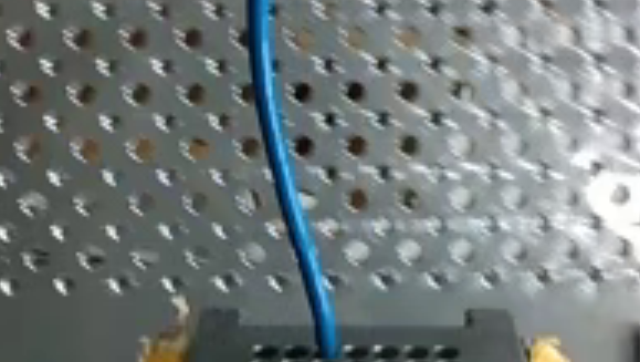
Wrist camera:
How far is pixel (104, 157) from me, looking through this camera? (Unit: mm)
371
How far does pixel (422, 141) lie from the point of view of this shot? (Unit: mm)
374
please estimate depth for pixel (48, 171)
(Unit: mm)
371
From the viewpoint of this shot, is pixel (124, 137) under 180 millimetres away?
no
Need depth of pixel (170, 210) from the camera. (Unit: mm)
373
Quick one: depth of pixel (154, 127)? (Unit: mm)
371
